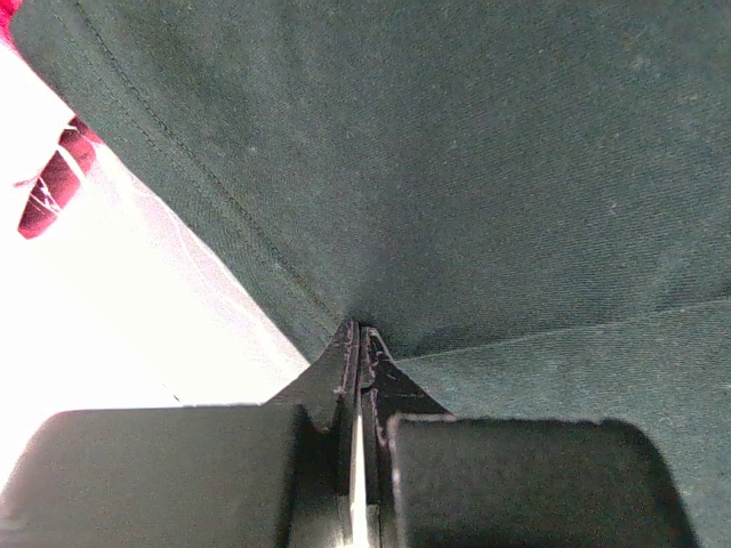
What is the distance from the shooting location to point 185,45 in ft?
0.376

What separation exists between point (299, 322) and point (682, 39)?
129 millimetres

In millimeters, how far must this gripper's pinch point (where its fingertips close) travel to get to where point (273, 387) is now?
84

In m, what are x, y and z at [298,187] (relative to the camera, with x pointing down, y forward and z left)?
(-0.025, 0.126, 0.019)

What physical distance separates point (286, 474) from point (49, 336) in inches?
13.58

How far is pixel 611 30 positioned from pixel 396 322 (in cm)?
9.2

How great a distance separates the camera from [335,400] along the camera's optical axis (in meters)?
0.084

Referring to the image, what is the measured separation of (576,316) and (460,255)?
3.3 cm

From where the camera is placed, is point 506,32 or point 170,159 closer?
point 506,32

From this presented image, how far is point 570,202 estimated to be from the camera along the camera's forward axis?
9.5cm

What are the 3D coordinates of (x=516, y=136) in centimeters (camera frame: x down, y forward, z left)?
(-2.9, 9.2, -3.1)

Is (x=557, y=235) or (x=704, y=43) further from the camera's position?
(x=557, y=235)

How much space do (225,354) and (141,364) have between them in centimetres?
11.2

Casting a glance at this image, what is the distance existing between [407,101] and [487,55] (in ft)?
0.063

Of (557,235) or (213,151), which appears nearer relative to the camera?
(557,235)

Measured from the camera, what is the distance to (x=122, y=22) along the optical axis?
118 millimetres

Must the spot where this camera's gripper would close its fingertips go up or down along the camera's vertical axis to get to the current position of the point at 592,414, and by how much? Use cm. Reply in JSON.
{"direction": "down", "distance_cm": 1.9}

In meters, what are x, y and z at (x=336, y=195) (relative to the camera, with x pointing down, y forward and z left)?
(-0.022, 0.121, 0.008)

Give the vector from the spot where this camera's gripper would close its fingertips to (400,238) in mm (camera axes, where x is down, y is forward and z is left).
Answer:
(-30, -29, -11)

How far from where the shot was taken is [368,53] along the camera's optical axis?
95mm

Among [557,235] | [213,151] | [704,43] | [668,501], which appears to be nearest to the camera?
[668,501]

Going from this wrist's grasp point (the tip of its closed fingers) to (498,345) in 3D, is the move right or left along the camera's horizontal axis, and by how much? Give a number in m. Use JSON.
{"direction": "right", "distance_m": 0.040}

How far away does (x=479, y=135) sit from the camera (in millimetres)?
95

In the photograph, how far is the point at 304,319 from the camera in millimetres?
159

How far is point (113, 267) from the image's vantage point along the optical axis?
8.81 inches

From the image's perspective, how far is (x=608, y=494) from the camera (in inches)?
1.23

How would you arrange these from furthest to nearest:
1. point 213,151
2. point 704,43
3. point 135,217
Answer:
1. point 135,217
2. point 213,151
3. point 704,43
